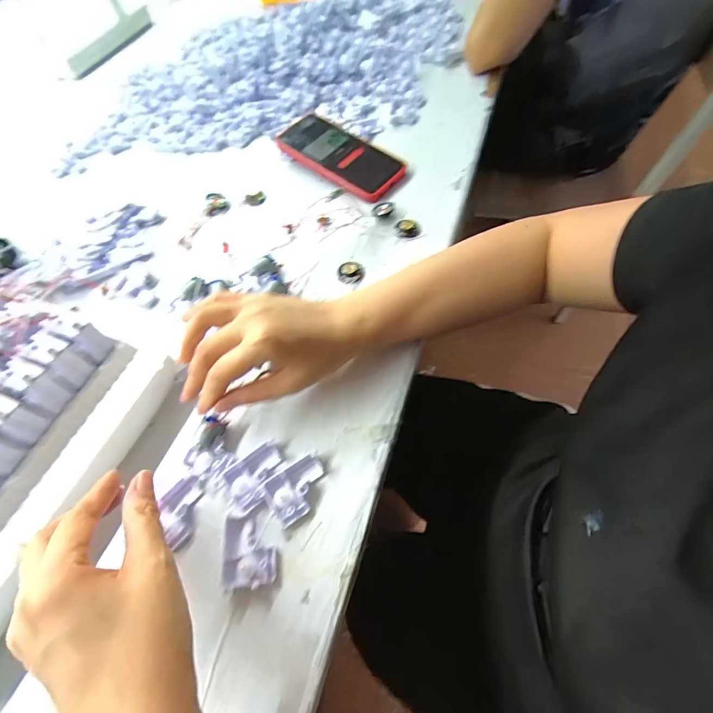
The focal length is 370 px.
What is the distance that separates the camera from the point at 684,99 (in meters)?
0.744

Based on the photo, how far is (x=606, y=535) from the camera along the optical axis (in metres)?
0.220

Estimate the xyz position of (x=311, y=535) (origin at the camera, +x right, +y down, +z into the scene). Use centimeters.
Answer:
(-3.3, 13.1, 27.3)

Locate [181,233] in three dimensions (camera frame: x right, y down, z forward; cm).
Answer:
(-20.9, -14.6, 44.4)

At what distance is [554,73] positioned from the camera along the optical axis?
0.614m

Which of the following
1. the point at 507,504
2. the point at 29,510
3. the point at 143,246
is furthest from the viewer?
the point at 143,246

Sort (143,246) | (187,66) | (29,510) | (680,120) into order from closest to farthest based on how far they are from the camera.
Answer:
(29,510), (143,246), (187,66), (680,120)

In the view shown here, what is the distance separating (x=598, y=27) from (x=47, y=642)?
88.9 cm

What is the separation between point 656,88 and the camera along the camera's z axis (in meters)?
0.690

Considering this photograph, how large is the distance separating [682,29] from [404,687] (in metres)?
0.996

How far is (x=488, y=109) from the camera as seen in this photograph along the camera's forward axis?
0.510 meters

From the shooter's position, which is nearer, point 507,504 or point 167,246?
point 507,504

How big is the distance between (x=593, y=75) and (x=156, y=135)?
71.4 cm

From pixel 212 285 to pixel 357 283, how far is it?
14.7cm

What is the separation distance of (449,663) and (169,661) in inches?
14.02

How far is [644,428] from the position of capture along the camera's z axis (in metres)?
0.222

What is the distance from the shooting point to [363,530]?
0.271 meters

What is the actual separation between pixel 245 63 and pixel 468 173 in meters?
0.402

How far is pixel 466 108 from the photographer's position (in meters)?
0.519

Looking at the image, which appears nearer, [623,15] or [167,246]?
[167,246]

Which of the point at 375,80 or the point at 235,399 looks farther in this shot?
the point at 375,80

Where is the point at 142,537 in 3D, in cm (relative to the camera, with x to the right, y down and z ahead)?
(-11.7, 9.9, 20.3)

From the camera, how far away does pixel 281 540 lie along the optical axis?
0.898ft
